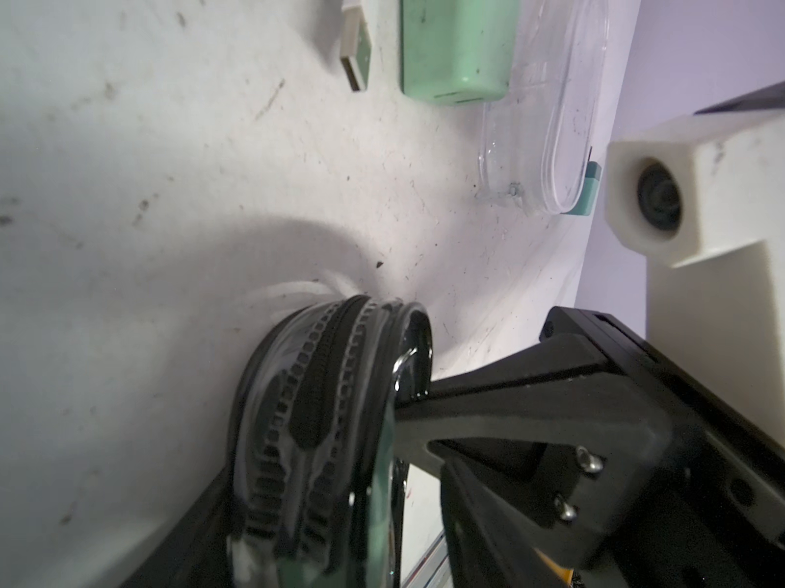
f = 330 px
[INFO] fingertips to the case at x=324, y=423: 3.3 centimetres.
